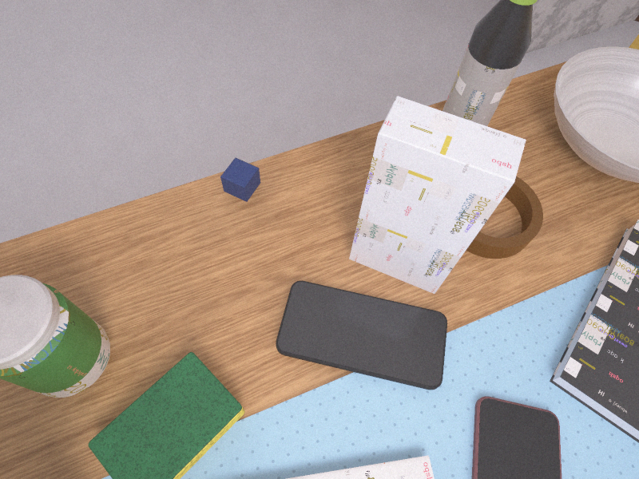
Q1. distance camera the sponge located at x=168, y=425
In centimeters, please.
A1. Roughly 33.7 centimetres.

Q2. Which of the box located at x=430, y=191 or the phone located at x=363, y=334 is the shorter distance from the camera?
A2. The box is closest.

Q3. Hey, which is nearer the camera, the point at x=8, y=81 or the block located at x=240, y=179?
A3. It looks like the block located at x=240, y=179 is nearer.

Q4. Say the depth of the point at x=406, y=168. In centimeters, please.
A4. About 30.3 centimetres.

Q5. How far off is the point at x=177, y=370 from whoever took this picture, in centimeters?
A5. The point at x=177, y=370 sits about 35.6 centimetres away.

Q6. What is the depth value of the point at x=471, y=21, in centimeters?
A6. About 204.4 centimetres.

